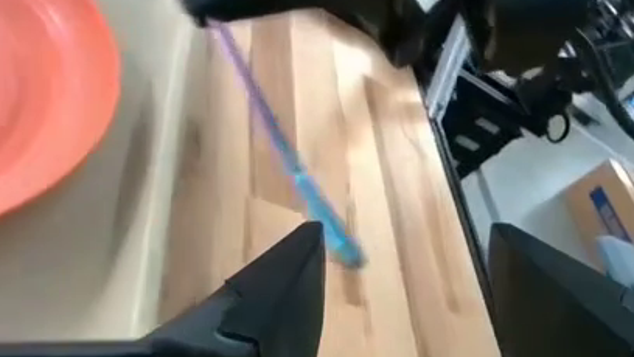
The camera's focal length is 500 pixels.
the point at (513, 2) depth value (cm): 17.2
the point at (45, 233) depth (from camera) (cm): 24.5
the point at (373, 311) vs the point at (529, 101) nearer: point at (373, 311)
the point at (129, 50) depth (cm): 34.7
the point at (285, 348) camera depth (cm): 7.5
straight-line distance the point at (529, 101) to the point at (45, 233) (cm): 64.6
line length the point at (373, 311) to the point at (513, 2) (cm): 22.8
